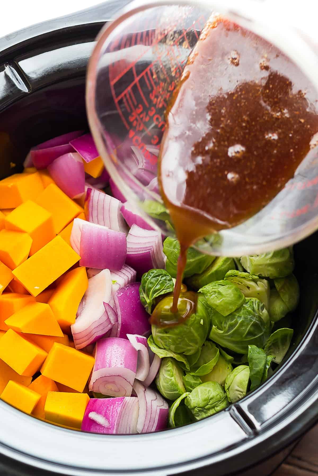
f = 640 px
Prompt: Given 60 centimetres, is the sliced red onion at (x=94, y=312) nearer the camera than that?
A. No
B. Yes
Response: B

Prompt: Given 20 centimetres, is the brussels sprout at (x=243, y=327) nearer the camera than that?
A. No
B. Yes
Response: A

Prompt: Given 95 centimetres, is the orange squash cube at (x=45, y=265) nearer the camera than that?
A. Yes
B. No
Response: A

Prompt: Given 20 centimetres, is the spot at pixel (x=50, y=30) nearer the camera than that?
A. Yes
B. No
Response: B

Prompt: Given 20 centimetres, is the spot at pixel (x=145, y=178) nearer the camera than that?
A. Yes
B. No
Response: B

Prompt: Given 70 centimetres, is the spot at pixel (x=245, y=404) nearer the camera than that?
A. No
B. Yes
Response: B

